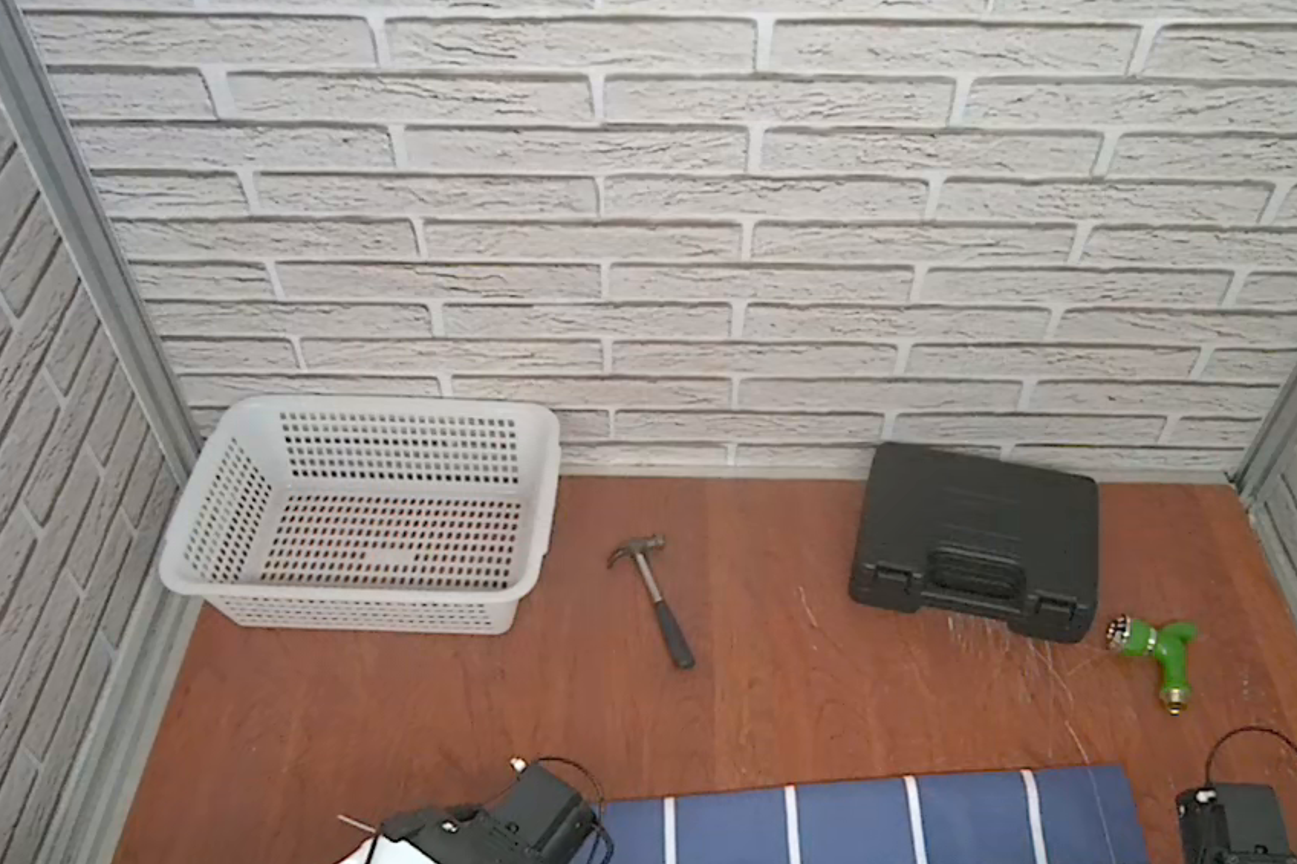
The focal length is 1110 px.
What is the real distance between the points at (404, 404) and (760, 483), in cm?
39.5
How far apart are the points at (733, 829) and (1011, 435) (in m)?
0.571
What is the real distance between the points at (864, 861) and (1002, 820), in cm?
12.9
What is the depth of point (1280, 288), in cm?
108.3
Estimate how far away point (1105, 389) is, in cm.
118.4
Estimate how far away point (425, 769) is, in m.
1.000
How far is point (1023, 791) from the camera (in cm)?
96.5
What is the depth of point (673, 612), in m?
1.115
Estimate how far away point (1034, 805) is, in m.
0.962
